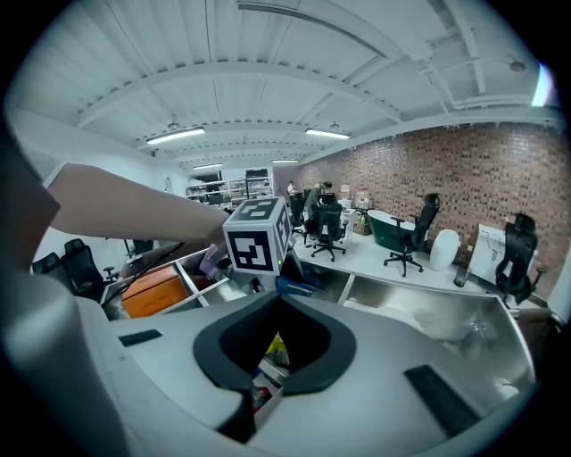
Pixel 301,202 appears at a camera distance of 121 inches.
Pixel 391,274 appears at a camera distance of 65 inches.
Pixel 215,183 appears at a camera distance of 164 inches.
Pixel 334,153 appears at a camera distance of 157 inches.
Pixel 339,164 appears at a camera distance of 153 inches.
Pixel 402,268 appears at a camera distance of 66 inches.
